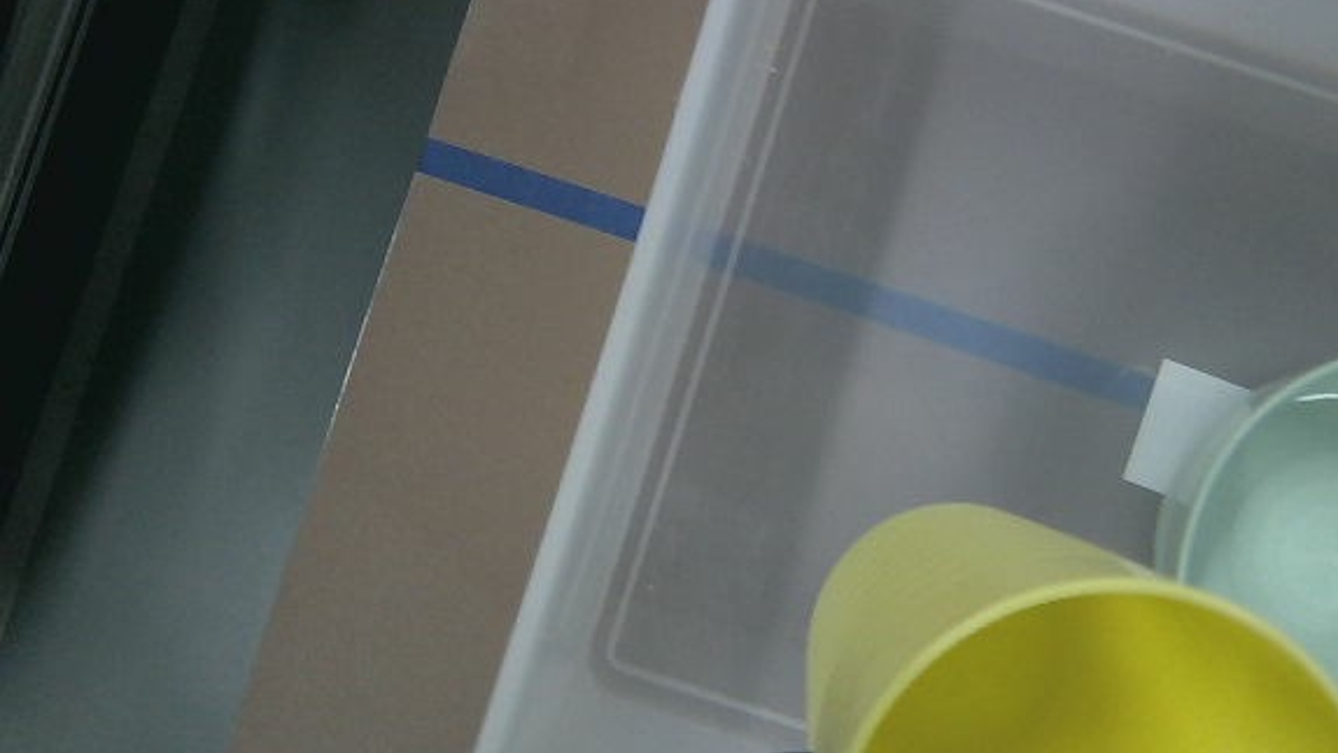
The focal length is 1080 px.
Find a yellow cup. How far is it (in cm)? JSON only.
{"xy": [991, 651], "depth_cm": 22.4}
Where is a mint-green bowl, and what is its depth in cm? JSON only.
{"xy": [1334, 511], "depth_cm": 29.4}
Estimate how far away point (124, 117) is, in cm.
113.7
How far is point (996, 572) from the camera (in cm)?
17.9
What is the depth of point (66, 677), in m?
1.11
